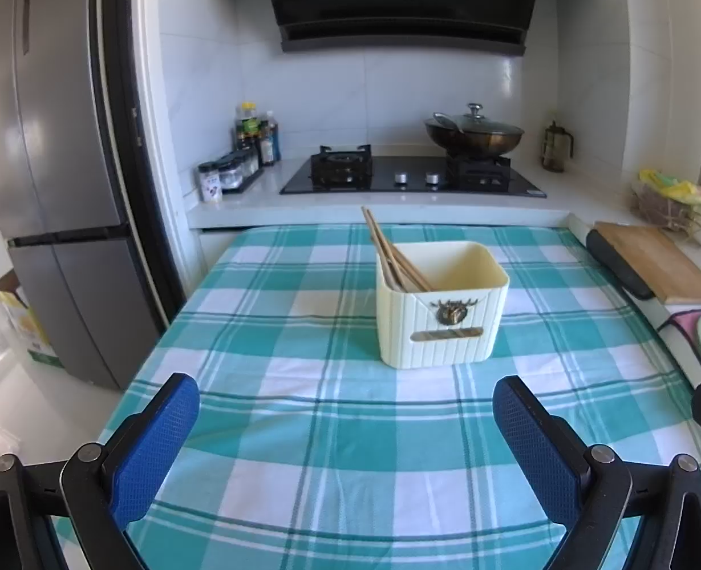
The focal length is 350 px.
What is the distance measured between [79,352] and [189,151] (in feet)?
3.491

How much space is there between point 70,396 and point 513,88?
242.1 cm

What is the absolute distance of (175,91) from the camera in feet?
2.473

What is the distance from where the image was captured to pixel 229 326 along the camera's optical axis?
559 mm

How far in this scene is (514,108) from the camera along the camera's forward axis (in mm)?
1160

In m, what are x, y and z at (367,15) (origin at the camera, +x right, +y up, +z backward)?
(0.061, 0.891, -0.921)

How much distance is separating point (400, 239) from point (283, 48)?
860mm

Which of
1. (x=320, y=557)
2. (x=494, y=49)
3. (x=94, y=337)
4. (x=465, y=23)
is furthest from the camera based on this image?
(x=94, y=337)

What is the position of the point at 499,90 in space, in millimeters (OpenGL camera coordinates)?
(584, 749, -1130)

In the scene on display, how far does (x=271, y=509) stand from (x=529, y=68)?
1.532 metres

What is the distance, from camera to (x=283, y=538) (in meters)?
0.274

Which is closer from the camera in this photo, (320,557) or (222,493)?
(320,557)

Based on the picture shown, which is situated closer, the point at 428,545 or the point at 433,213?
the point at 428,545

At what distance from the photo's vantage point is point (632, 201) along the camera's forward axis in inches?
31.46

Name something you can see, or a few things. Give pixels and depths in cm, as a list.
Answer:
- cream ribbed holder [441,319]: 41.8 cm
- chopsticks [393,254]: 48.9 cm
- table [323,470]: 34.4 cm

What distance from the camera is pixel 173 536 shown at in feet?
0.855

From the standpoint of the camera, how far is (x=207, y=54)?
2.885 ft

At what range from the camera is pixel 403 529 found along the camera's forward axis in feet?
0.923
